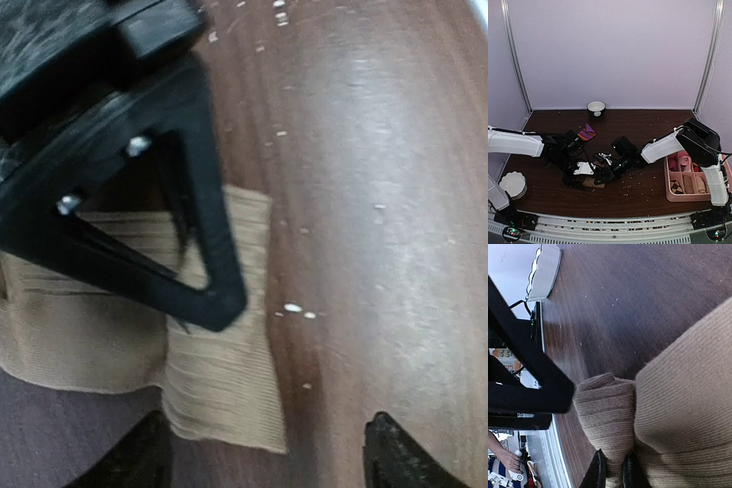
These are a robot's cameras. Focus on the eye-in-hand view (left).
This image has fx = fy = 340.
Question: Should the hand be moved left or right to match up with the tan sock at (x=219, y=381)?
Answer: left

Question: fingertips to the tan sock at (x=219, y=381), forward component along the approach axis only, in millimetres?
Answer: 26

